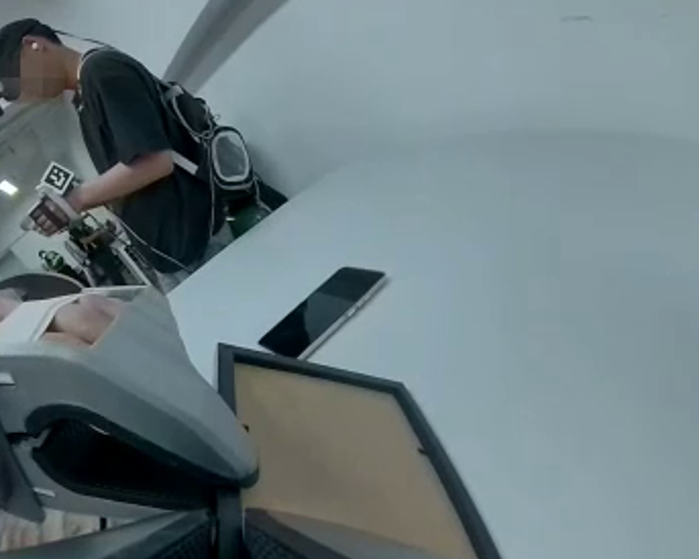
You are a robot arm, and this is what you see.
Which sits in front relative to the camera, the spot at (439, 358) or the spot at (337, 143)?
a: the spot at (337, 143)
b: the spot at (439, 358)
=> b
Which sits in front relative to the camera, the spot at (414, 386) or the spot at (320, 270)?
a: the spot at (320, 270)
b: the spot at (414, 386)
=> b
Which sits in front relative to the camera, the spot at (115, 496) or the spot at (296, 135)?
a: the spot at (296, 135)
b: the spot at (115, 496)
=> b
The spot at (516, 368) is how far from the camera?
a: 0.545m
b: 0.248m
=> b
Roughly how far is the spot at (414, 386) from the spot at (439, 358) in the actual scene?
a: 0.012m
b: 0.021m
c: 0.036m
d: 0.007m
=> c
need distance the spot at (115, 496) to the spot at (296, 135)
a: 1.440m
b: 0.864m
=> a
